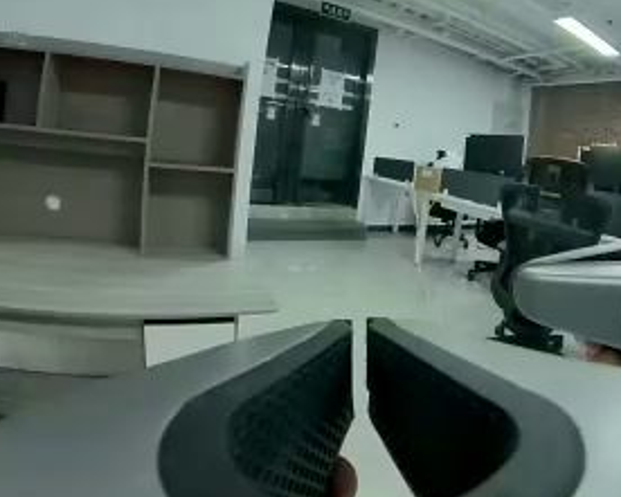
### Please give distance of the desk at pixel (70, 284) from the point at (379, 374).
approx. 85 centimetres

